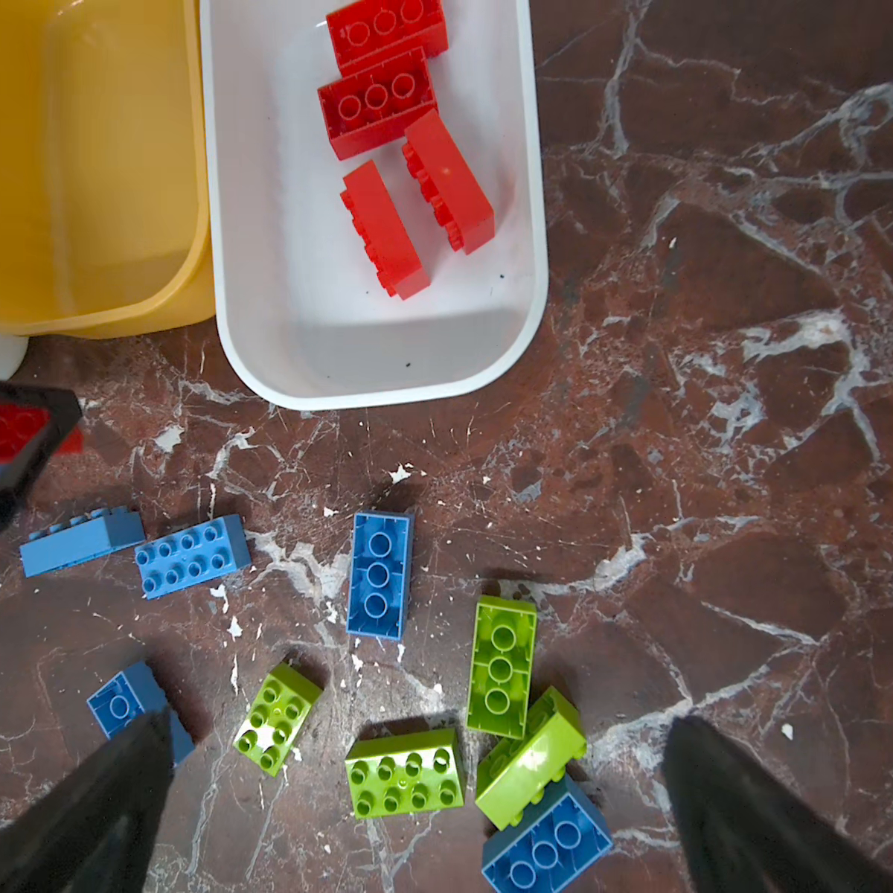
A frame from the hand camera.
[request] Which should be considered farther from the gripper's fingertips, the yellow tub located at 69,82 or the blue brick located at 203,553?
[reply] the yellow tub
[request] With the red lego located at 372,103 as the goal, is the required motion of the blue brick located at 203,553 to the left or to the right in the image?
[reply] right
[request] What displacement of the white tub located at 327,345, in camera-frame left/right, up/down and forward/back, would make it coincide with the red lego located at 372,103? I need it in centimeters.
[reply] right: 2.9 cm; up: 12.7 cm; back: 2.0 cm
